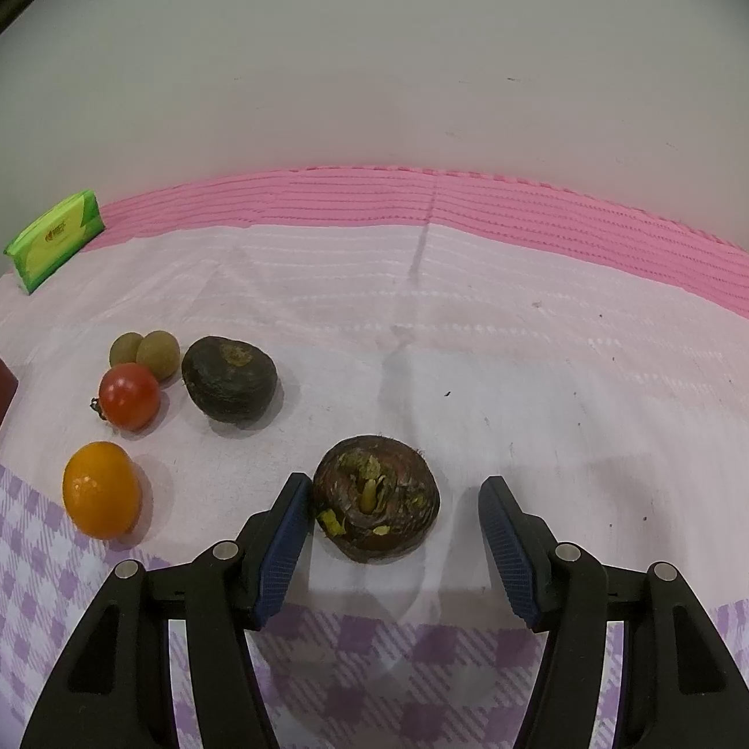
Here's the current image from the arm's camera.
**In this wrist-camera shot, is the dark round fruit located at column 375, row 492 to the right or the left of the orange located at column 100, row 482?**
right

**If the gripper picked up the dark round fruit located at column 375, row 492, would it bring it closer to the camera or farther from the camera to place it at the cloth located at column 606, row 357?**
farther

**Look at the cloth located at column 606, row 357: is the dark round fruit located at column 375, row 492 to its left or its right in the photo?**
left

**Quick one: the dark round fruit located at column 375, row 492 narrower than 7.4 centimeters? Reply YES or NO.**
YES

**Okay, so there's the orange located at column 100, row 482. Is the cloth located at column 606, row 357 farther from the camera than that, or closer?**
farther

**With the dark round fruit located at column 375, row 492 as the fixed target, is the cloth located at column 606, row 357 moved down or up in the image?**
down

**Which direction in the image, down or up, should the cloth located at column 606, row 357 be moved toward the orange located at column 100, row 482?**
down

